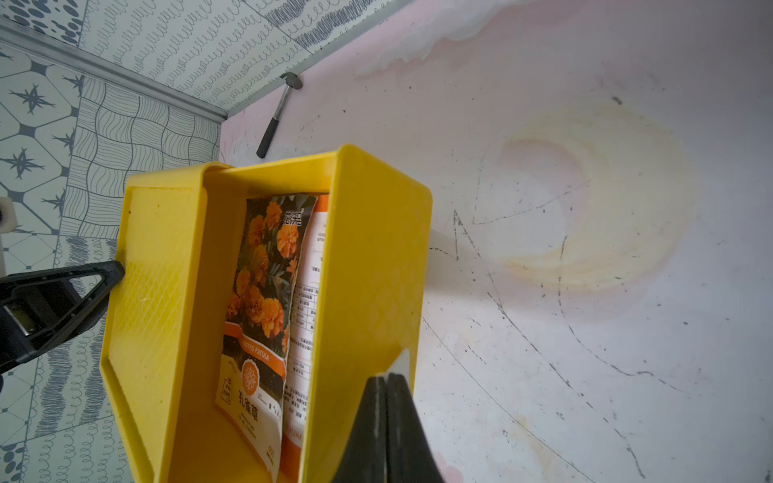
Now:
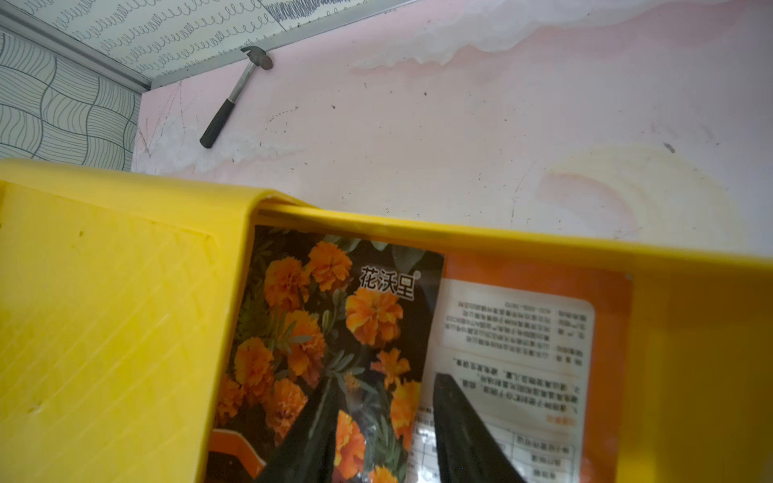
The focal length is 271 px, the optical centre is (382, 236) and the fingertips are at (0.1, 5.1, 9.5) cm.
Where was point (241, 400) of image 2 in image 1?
[239, 305]
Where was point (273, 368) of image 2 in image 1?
[249, 281]
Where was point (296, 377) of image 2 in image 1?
[257, 283]
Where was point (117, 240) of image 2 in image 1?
[169, 203]
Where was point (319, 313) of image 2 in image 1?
[267, 243]
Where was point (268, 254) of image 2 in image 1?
[251, 215]
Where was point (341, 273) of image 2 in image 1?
[277, 218]
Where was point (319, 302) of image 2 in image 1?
[267, 237]
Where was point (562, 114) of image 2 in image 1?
[520, 85]
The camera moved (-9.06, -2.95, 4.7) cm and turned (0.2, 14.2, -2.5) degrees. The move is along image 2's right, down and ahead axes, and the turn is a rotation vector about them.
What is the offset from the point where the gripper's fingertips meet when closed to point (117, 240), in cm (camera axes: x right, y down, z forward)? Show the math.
Match in image 1: (169, 203)
Lens distortion: small
Without the rotation = (169, 203) rotated by (-0.2, -14.2, 2.5) degrees = (33, 181)
Disparity in x = 33 − 117 = -84 px
Pixels from centre = 33 − 382 = -349 px
Depth = (focal length × move right − pixels from centre × move ahead) ÷ disparity = (271 × (-9.06) − (-349) × 4.7) ÷ (-84) = (-2455.26 − (-1640.3)) ÷ (-84) = -814.96 ÷ (-84) = 9.7 cm
Right of the camera = (x − centre x) × depth ÷ focal length = (117 − 382) × 9.7 ÷ 271 = -9.5 cm
Down from the camera = (y − centre y) × depth ÷ focal length = (240 − 236) × 9.7 ÷ 271 = 0.1 cm
From the fingertips = (right, down, depth) − fingertips = (-9.5, 0.1, 9.7) − (0.1, 5.1, 9.5) = (-9.6, -5.0, 0.2) cm
Between the fingers? no
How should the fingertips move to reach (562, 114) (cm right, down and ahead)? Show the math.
Match in image 1: (520, 85)
Lens distortion: small
Without the rotation = (520, 85) rotated by (-0.2, -14.2, 2.5) degrees = (449, 104)
Disparity in x = 449 − 562 = -113 px
Pixels from centre = 449 − 382 = 67 px
Depth = (focal length × move right − pixels from centre × move ahead) ÷ disparity = (271 × (-9.06) − 67 × 4.7) ÷ (-113) = (-2455.26 − 314.9) ÷ (-113) = -2770.16 ÷ (-113) = 24.5 cm
Right of the camera ≈ 16.3 cm
Down from the camera ≈ -10.4 cm
From the fingertips = (right, down, depth) − fingertips = (16.3, -10.4, 24.5) − (0.1, 5.1, 9.5) = (16.2, -15.5, 15.0) cm
Between the fingers? no
